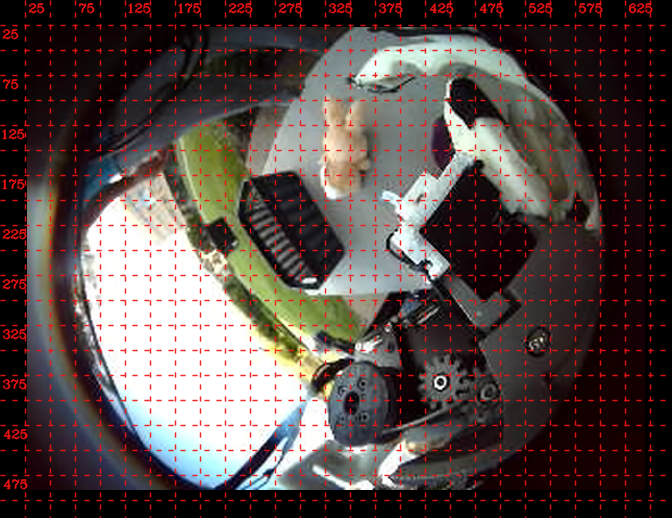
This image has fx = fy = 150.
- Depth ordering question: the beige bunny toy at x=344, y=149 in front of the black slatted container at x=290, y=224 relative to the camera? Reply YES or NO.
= YES
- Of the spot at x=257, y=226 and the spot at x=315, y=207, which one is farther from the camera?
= spot at x=257, y=226
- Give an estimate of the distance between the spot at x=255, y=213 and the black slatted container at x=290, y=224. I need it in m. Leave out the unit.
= 0.318
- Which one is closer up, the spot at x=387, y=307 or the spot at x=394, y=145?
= spot at x=394, y=145
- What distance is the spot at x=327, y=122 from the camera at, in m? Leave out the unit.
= 0.182
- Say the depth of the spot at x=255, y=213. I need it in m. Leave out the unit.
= 0.551
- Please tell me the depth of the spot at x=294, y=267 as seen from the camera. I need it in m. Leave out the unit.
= 0.636
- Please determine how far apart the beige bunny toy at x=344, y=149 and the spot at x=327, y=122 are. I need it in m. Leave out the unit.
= 0.056
